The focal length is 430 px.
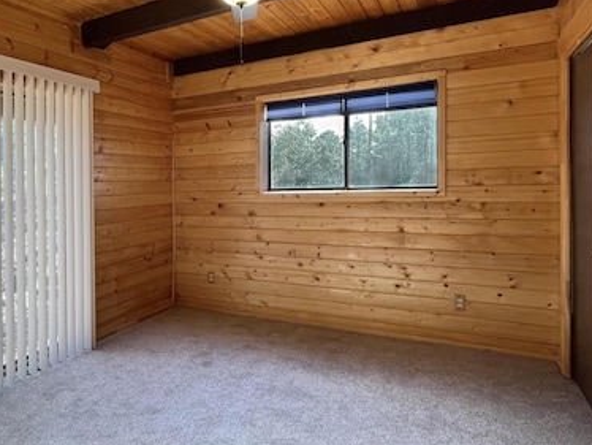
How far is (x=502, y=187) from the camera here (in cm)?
349

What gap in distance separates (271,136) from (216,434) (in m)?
2.66

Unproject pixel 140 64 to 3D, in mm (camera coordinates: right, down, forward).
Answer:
(-1501, -1523, 3792)

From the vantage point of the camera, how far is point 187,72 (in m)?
4.17

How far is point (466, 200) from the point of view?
11.7ft

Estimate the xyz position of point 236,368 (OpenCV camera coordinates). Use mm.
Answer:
(-448, 1005, 3139)

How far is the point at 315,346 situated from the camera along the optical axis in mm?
3612

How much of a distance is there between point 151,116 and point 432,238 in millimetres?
2750

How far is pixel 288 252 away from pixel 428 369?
1452 mm

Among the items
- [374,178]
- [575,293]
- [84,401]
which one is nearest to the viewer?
[84,401]

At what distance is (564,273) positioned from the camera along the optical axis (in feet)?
10.9

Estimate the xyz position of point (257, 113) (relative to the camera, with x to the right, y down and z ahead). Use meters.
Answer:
(-0.39, -1.06, 4.04)

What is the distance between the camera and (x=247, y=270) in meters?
4.26

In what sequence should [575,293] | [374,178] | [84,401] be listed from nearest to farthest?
[84,401]
[575,293]
[374,178]

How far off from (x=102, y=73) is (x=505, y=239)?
3.44 meters

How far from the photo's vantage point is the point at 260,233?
418cm

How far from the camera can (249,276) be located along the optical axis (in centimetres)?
426

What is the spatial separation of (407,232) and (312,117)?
4.21 feet

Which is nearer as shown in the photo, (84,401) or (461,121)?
(84,401)

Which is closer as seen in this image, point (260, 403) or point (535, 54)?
point (260, 403)

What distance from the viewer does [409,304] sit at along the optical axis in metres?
3.81

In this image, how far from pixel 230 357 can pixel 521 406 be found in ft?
5.91

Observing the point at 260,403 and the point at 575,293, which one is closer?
the point at 260,403
